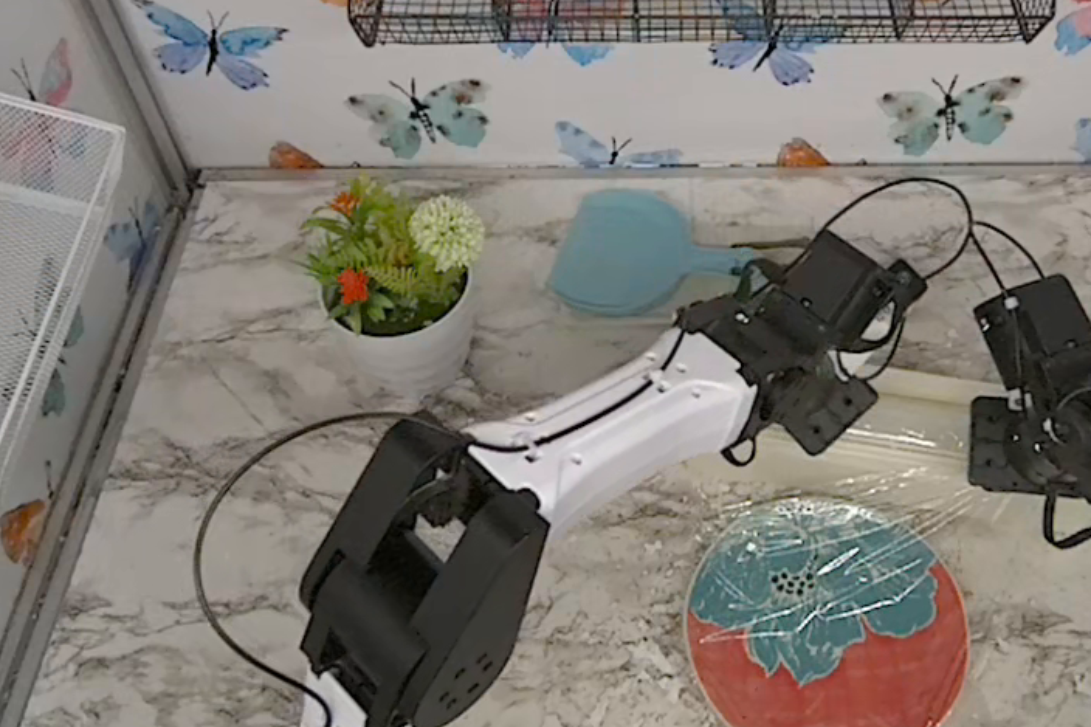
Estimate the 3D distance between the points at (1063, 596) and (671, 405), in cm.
48.2
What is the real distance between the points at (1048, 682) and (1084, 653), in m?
0.040
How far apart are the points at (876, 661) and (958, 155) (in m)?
0.585
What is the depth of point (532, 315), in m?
1.114
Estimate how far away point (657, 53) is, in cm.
116.6
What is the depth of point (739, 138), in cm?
125.4
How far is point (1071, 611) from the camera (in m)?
0.930
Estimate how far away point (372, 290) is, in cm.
94.2
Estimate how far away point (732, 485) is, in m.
0.998
